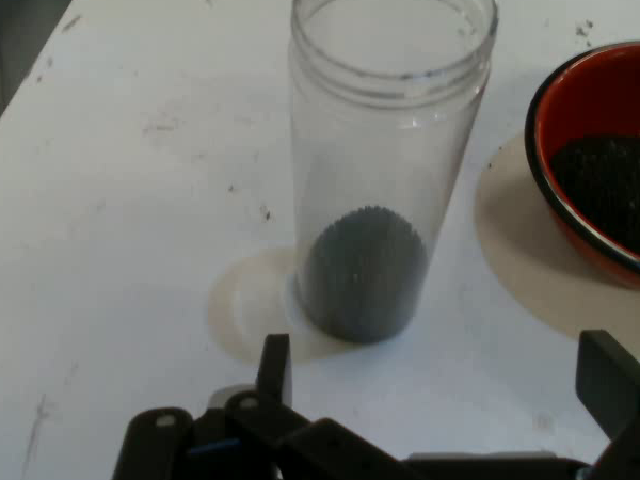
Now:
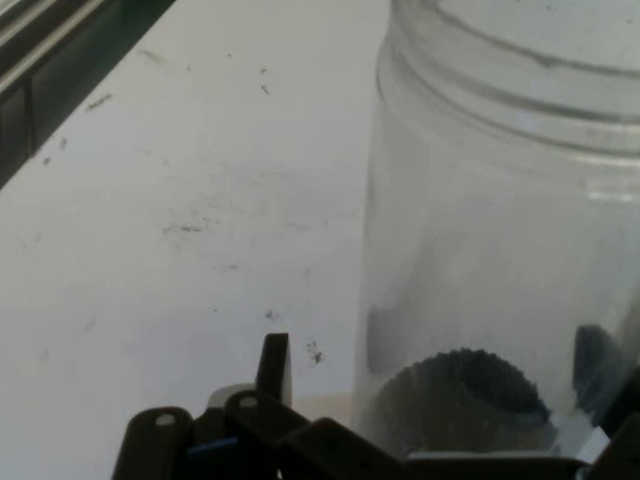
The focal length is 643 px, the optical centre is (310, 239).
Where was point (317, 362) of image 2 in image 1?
[267, 219]
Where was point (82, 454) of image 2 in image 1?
[114, 289]
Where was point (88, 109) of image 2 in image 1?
[63, 30]
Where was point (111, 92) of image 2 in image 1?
[80, 13]
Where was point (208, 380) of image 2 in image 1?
[193, 236]
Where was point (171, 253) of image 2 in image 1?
[152, 148]
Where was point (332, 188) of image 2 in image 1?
[270, 88]
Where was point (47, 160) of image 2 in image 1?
[39, 78]
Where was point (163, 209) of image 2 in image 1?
[140, 114]
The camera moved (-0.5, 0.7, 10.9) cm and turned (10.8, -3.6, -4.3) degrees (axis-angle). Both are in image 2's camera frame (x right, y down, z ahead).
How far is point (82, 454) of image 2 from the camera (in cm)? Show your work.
Match in image 1: (114, 289)
Lens distortion: small
Without the rotation = (114, 289) rotated by (-10.8, 3.6, 4.3) degrees = (144, 398)
Parallax in x = 144 − 82 = 62 px
Pixels from centre = 144 − 310 = -166 px
Depth = (focal length × move right − pixels from centre × move ahead) / parallax = (643 × (-0.5) − (-166) × 10.9) / 62 = (-321.5 − (-1809.4)) / 62 = 1487.9 / 62 = 24.0 cm
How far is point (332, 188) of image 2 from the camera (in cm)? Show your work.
Match in image 1: (270, 88)
Lens distortion: small
Without the rotation = (270, 88) rotated by (-10.8, 3.6, 4.3) degrees = (318, 211)
Parallax in y = 211 − 188 = 23 px
Pixels from centre = 211 − 239 = -28 px
Depth = (focal length × move down − pixels from centre × move ahead) / parallax = (643 × 0.7 − (-28) × 10.9) / 23 = (450.1 − (-305.2)) / 23 = 755.3 / 23 = 32.8 cm
